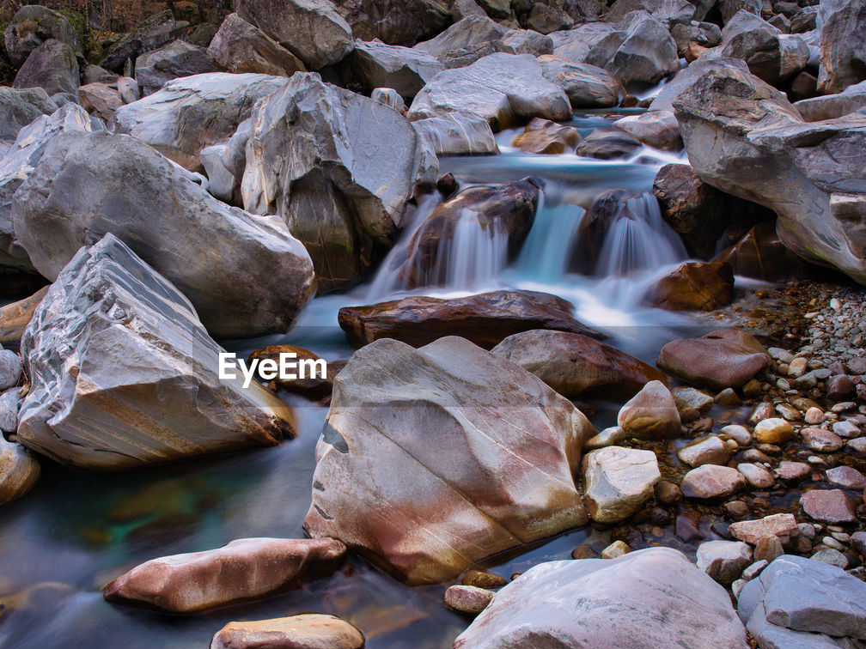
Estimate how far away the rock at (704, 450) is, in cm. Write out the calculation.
Opposite edges: (677, 455), (730, 449)
Physical size ≈ 33.3 cm
Apparent size = √((730 − 677)² + (455 − 449)²) = 53 px
Focal length ≈ 600 px
Depth = focal length × physical size / apparent size = 600 × 33.3 / 53 = 377.0 cm
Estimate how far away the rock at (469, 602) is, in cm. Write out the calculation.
Opposite edges: (444, 593), (488, 604)
Physical size ≈ 22.4 cm
Apparent size = √((488 − 444)² + (604 − 593)²) = 45 px
Depth = focal length × physical size / apparent size = 600 × 22.4 / 45 = 298.7 cm
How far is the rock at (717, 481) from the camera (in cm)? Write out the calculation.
Opposite edges: (680, 484), (746, 484)
Physical size ≈ 38.0 cm
Apparent size = 746 − 680 = 66 px
Depth = focal length × physical size / apparent size = 600 × 38.0 / 66 = 345.5 cm
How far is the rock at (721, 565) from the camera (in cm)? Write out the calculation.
Opposite edges: (696, 562), (752, 562)
Physical size ≈ 27.3 cm
Apparent size = 752 − 696 = 56 px
Depth = focal length × physical size / apparent size = 600 × 27.3 / 56 = 292.5 cm
